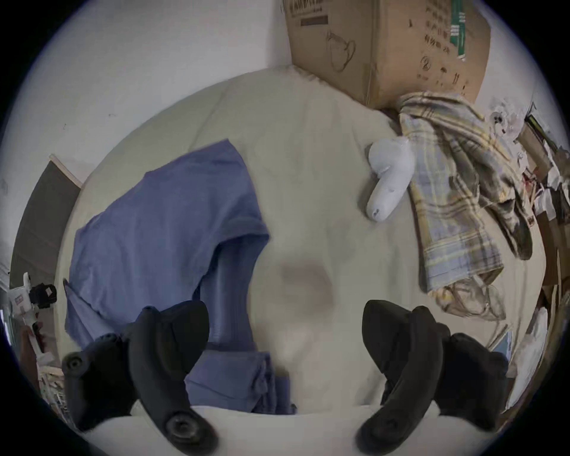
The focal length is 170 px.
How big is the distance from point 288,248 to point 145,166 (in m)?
0.393

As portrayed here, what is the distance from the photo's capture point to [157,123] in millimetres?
433

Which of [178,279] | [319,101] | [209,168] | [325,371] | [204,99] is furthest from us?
[204,99]

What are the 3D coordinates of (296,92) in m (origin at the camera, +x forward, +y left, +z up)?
(0.333, -0.029, 0.341)

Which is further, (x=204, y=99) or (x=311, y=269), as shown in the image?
(x=204, y=99)

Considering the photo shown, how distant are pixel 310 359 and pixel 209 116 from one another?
498 mm

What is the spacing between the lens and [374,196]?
0.518ft

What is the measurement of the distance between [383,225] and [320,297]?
0.102 m

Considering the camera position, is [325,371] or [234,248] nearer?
[325,371]

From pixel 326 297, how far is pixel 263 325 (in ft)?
0.205

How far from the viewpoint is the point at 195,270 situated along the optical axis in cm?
15.4

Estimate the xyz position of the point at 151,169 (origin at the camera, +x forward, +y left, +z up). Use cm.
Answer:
(27.7, 28.9, 12.8)

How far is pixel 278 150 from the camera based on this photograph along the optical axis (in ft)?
0.754

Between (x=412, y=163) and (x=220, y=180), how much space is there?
0.248 m

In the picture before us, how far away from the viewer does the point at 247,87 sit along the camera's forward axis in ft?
1.320

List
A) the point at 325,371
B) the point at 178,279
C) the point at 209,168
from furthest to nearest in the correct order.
the point at 209,168 > the point at 178,279 > the point at 325,371

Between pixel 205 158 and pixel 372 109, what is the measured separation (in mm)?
351

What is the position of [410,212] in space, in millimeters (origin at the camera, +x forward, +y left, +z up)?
(165, -150, 19)

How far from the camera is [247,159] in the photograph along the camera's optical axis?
0.758 feet

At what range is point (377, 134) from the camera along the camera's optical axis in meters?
0.229

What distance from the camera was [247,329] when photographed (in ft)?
0.441

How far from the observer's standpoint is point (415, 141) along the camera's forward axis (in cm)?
18.7

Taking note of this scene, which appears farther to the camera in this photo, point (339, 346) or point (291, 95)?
point (291, 95)
